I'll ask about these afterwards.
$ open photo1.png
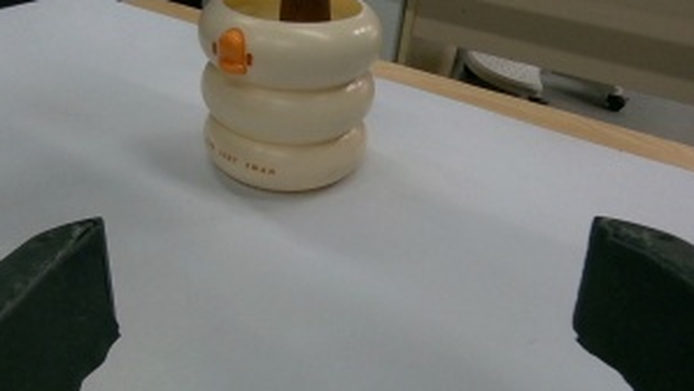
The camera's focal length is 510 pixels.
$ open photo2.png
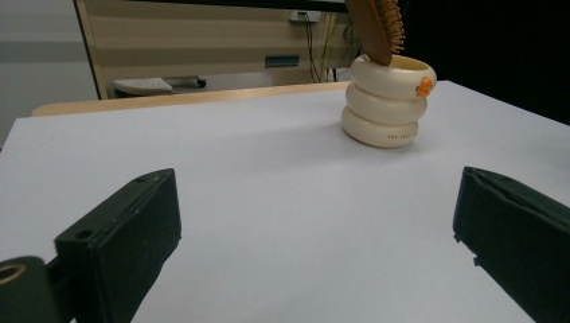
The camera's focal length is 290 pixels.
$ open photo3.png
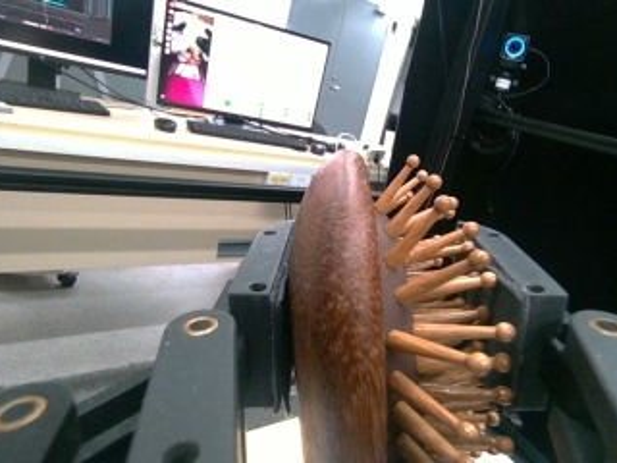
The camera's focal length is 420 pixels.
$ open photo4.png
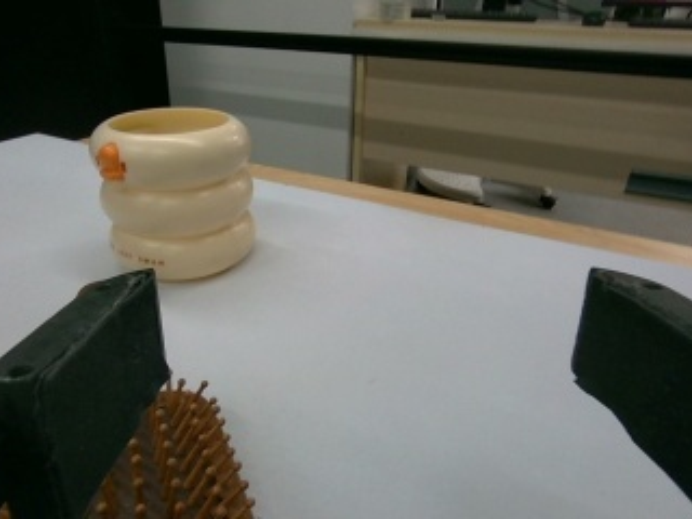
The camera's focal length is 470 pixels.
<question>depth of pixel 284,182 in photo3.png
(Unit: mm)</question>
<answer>1426 mm</answer>
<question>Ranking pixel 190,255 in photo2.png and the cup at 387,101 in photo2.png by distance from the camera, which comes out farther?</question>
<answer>the cup at 387,101 in photo2.png</answer>
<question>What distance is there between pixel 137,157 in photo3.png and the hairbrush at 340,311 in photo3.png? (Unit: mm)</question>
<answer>1206 mm</answer>
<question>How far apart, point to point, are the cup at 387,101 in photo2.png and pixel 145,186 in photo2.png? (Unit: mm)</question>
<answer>315 mm</answer>
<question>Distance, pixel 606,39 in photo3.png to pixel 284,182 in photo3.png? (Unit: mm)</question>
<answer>1004 mm</answer>
